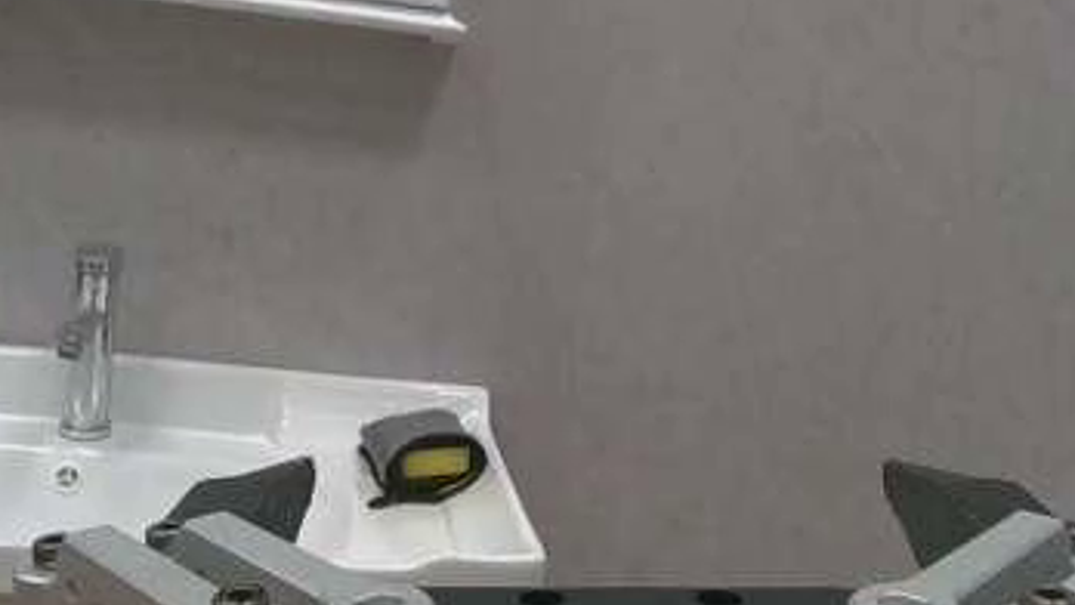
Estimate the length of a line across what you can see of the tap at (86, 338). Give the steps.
Physical span ≈ 19.7 cm
Endpoints: (79, 440), (93, 246)
Apparent span = √((93 − 79)² + (440 − 246)²) = 195 px
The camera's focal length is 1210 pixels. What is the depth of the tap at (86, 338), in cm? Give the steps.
Distance = focal length × physical span ÷ apparent span = 1210 × 19.7 ÷ 195 = 122.2 cm
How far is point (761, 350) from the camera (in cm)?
136.5
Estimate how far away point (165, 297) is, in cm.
127.5
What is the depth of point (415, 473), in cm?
112.1
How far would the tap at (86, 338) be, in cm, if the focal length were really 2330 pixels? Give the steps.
Distance = focal length × physical span ÷ apparent span = 2330 × 19.7 ÷ 195 = 235.4 cm
